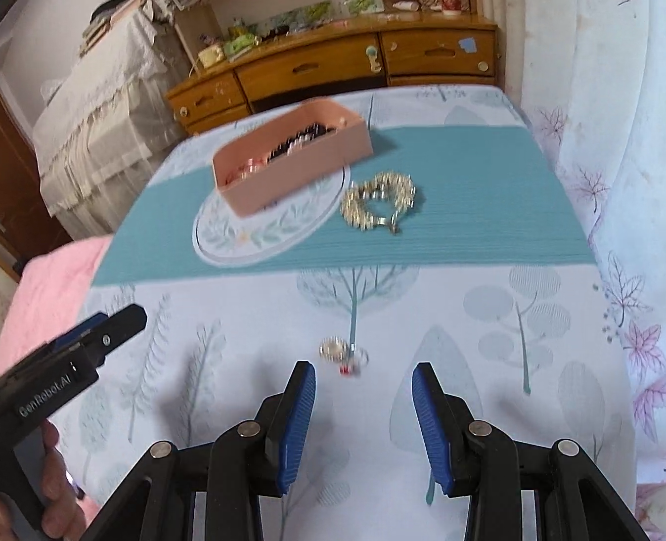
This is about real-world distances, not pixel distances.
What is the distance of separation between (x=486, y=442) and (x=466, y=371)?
0.123 m

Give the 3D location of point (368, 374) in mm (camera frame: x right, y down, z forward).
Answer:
(23, 69, 194)

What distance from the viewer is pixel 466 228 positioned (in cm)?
24.2

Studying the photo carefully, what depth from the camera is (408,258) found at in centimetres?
24.0

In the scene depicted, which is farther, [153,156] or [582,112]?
[153,156]

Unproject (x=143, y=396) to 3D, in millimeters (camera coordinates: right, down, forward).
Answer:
(-189, 116, 235)

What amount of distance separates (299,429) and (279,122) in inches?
15.91

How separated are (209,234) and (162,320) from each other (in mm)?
115

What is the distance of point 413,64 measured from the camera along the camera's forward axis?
74.1 centimetres

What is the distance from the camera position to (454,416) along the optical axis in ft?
0.258

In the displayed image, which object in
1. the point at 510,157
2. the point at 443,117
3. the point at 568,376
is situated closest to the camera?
the point at 568,376

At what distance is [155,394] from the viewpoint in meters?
0.232

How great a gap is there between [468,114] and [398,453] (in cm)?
41.6

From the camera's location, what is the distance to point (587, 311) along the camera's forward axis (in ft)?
0.548

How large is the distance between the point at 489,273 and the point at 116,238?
564 millimetres

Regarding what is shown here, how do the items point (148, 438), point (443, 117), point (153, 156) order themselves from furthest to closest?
1. point (153, 156)
2. point (443, 117)
3. point (148, 438)

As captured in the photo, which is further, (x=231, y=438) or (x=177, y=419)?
(x=177, y=419)

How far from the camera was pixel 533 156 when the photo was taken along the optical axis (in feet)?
0.913

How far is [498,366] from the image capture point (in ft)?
0.558

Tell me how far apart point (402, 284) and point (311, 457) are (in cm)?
14.2

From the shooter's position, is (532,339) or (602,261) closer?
(532,339)

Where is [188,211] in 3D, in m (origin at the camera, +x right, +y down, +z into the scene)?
(-0.205, -0.086, 0.391)

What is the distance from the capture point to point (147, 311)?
0.299 meters
